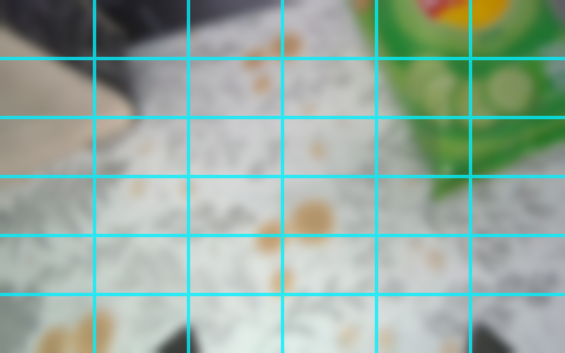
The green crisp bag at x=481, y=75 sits 7.4 in from the camera.
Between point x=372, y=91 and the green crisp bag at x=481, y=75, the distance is 4.2 in.
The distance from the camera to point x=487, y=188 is 8.4 in.
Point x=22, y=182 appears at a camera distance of 14.8 in.
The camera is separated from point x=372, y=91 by 11.1 in.
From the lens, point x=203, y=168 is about 12.1 in away.
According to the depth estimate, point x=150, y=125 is 13.9 in from the camera.
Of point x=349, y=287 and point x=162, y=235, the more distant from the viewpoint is point x=162, y=235.
